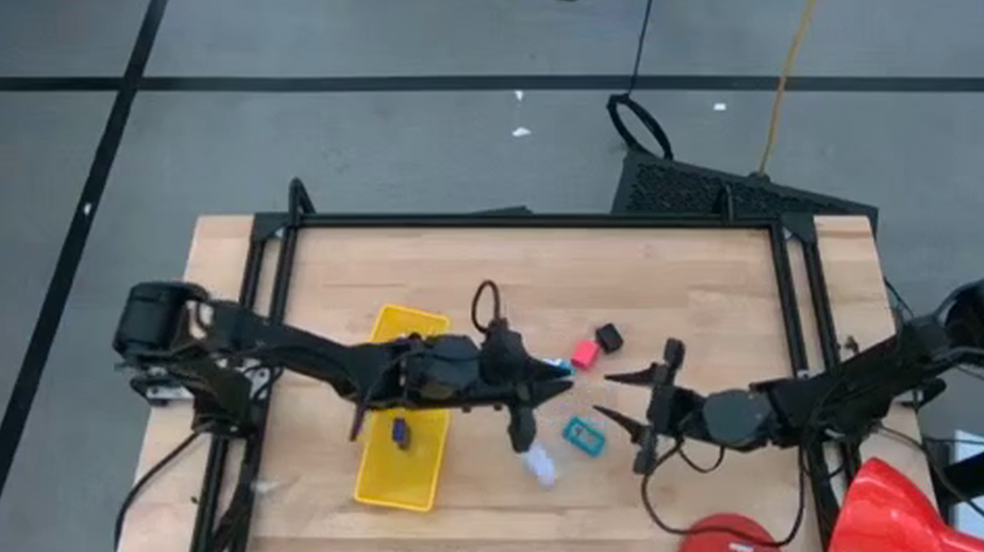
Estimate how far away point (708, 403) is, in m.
0.837
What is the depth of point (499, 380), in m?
0.797
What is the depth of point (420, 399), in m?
0.797
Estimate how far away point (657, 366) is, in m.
0.867
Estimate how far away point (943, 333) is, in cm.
69.2
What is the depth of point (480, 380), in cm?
80.2
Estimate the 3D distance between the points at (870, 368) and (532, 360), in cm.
39.5
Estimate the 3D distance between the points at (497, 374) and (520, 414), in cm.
5.4
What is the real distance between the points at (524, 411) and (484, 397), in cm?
5.8
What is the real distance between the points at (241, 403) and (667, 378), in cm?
58.6
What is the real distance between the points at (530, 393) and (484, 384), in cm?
6.0
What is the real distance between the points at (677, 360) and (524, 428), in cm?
22.8
